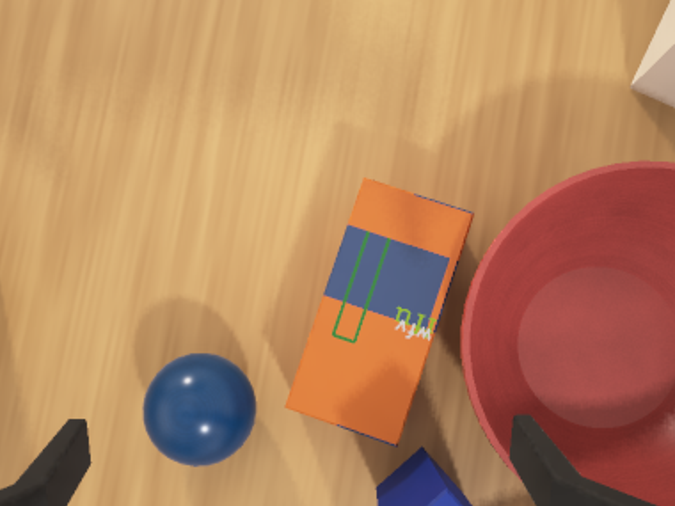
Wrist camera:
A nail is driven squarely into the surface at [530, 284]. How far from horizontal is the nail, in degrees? 48
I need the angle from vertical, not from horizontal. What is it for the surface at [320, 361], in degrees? 90
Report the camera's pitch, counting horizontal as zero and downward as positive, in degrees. 82
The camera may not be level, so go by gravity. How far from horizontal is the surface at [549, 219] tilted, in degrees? 64
